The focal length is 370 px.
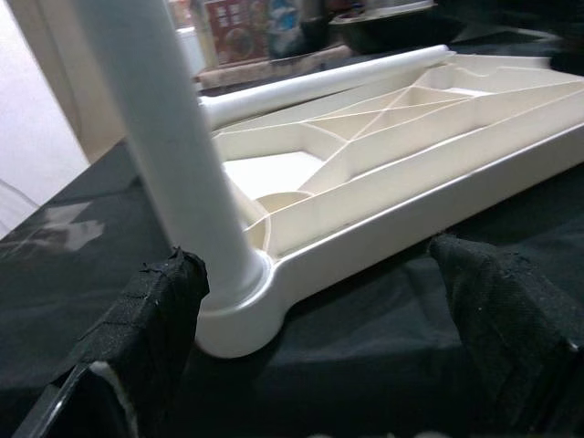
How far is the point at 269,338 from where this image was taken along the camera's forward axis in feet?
0.63

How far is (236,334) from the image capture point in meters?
0.18

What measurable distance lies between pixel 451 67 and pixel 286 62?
721 mm

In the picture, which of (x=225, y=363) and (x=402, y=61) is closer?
(x=225, y=363)

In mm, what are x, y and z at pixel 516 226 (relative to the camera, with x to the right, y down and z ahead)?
(140, 5, 234)

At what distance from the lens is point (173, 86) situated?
0.12 meters

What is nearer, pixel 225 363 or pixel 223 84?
pixel 225 363

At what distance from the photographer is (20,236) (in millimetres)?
370

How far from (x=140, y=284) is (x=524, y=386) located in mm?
77

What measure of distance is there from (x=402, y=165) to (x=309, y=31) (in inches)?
42.08

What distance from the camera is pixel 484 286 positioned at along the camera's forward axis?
0.08 m

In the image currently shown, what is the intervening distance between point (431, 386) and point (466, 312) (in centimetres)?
9.7

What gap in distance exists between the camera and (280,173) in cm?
34.8

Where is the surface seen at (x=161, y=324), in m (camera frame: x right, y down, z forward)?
(-0.026, 0.021, 0.073)

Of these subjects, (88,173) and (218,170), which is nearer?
(218,170)

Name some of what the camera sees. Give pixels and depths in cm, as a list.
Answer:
- corner socket (234, 320): 17.1 cm

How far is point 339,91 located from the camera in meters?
0.47

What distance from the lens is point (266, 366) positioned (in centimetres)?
18.3
